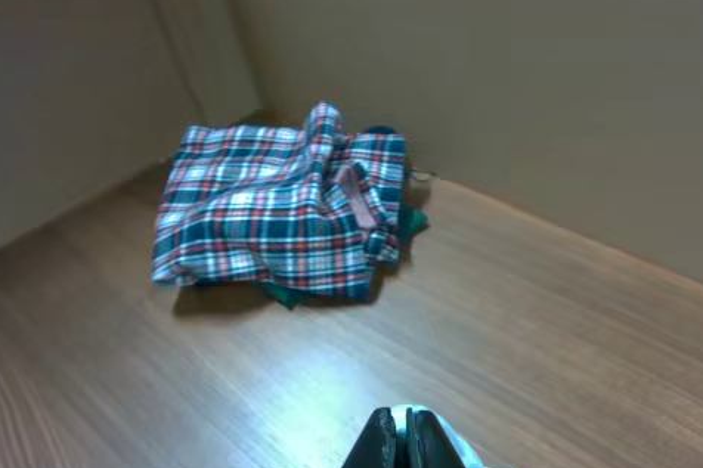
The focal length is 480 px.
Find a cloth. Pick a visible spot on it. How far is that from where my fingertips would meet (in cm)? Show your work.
Where the fingertips would meet: pixel (411, 431), depth ≈ 9.5 cm
Cloth: pixel (257, 222), depth ≈ 48.5 cm
Forward = object depth − fingertip depth = 48.5 − 9.5 = 39.0 cm
Right of the fingertips ≈ -15.6 cm
Down from the fingertips ≈ -6.8 cm
Total distance = √(forward² + right² + down²) = √(39.0² + (-15.6)² + (-6.8)²) = 42.6 cm
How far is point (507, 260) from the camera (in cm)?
53.0
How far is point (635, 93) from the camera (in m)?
0.413
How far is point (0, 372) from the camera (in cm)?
48.5
